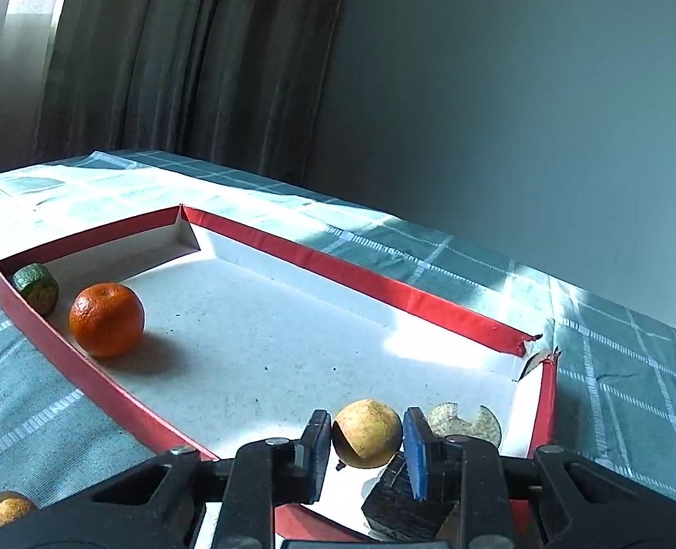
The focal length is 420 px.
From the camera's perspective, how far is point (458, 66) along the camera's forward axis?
1032 millimetres

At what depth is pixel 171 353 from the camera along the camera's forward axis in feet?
0.752

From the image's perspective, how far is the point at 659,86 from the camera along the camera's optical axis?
72.1 cm

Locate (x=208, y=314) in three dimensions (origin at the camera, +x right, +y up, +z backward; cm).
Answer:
(-8.5, -2.5, -27.4)

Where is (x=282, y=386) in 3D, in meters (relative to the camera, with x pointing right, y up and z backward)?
(-0.031, -0.060, -0.228)

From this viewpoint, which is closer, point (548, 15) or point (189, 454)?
point (189, 454)

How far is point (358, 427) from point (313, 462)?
34mm

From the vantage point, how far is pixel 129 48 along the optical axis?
0.812 meters

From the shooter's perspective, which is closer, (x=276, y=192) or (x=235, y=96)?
(x=276, y=192)

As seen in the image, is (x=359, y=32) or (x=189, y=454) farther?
(x=359, y=32)

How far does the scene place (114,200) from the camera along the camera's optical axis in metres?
0.445

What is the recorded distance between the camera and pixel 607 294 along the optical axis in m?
0.895

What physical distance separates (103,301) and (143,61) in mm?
864

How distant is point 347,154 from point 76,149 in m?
0.782

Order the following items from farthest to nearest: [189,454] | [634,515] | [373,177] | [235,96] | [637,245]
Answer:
[373,177] > [235,96] > [637,245] > [189,454] > [634,515]

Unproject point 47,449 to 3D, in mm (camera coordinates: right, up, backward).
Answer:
(-132, -74, -149)

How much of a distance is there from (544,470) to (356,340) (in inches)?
8.25

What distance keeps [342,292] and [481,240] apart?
0.862m

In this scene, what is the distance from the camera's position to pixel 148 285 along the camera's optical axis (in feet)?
0.959

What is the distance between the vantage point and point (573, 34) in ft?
2.716

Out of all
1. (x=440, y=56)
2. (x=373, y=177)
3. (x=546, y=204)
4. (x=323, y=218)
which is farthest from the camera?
(x=373, y=177)

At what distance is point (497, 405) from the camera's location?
24.3cm

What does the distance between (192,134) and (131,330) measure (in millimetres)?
962
